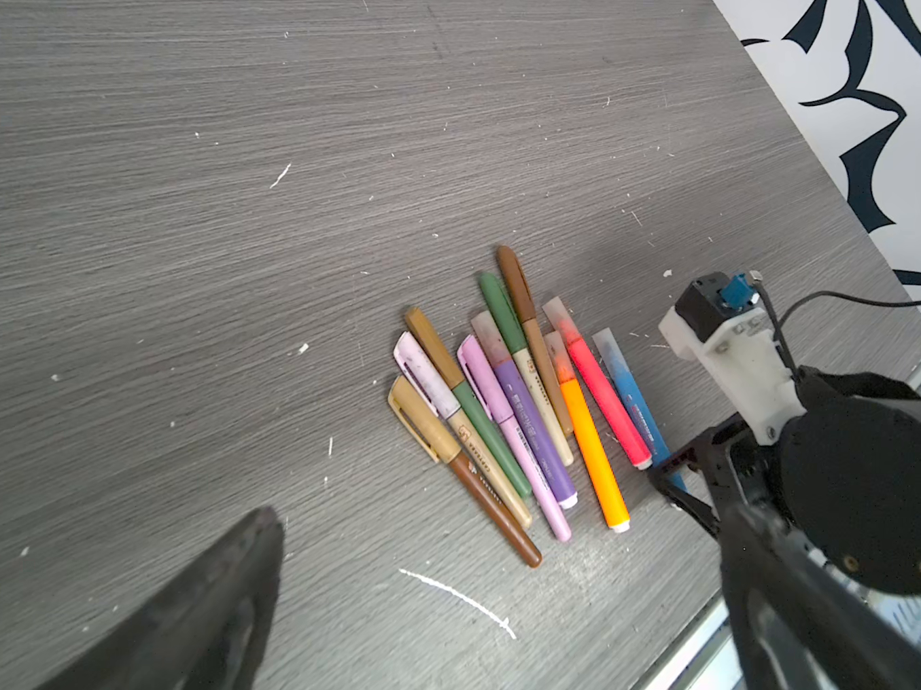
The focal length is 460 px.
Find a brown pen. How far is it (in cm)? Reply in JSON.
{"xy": [409, 406], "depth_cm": 27.9}
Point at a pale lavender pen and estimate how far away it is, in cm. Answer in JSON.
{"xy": [473, 358], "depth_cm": 30.8}
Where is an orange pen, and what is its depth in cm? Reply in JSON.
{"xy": [586, 432], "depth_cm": 32.0}
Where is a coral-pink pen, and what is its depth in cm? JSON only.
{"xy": [599, 386], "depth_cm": 33.8}
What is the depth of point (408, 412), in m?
0.280
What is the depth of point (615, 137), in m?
0.475
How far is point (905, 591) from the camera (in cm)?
14.3
